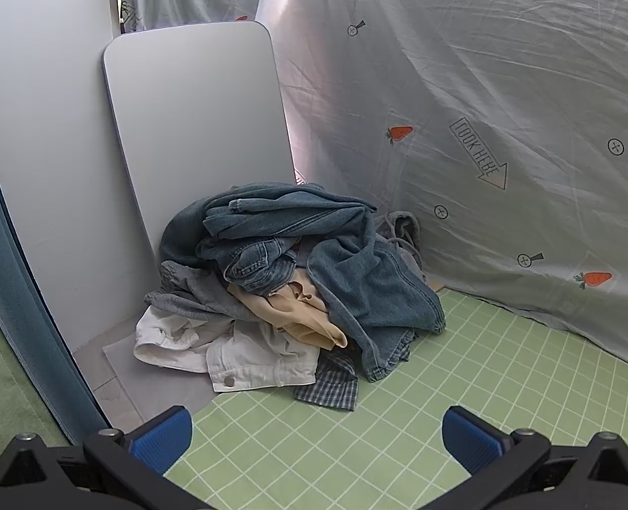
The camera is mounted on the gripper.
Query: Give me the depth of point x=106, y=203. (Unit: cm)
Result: 64.4 cm
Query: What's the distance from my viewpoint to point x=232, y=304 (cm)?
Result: 59.2 cm
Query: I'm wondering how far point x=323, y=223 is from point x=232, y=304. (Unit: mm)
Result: 192 mm
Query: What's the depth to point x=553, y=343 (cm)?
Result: 58.6 cm
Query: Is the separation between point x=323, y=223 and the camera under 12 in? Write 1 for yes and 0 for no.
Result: 0
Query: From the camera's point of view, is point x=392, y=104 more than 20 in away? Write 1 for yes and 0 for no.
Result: 1
